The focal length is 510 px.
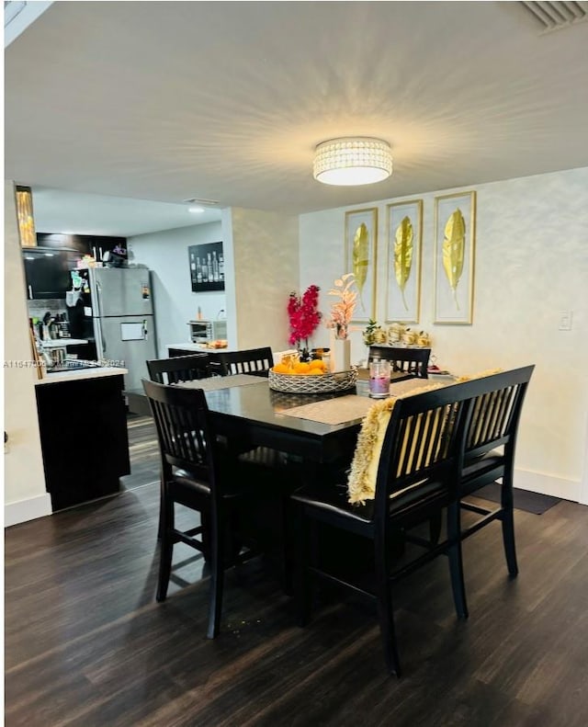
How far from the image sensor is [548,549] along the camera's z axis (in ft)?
8.87

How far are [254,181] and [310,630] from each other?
8.46 feet

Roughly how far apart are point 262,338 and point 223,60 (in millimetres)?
3044

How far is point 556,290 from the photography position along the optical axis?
10.7 ft

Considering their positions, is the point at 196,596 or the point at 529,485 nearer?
the point at 196,596

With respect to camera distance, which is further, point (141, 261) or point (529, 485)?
point (141, 261)

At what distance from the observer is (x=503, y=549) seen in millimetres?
2711

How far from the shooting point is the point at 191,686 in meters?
1.78

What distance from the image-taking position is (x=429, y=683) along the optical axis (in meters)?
1.77

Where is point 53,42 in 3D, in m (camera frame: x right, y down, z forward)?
(-0.70, -0.93, 1.47)

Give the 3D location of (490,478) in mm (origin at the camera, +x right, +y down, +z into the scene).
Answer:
(915, 536, 2369)

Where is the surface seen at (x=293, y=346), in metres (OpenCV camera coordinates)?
(0.00, -0.16, 4.76)

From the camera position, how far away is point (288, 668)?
1.85 metres

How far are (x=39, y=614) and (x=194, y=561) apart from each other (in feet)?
2.41

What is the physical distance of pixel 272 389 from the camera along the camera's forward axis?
8.60 ft

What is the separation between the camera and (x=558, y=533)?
9.46 ft

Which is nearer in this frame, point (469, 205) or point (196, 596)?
point (196, 596)

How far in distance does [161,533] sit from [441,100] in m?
2.35

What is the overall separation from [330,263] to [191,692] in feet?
11.4

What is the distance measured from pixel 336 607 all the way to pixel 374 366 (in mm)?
1089

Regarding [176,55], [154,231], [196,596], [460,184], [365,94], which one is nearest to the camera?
[176,55]

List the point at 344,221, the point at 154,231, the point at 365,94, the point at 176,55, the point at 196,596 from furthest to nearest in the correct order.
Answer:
the point at 154,231 → the point at 344,221 → the point at 196,596 → the point at 365,94 → the point at 176,55

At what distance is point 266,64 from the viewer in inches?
64.3
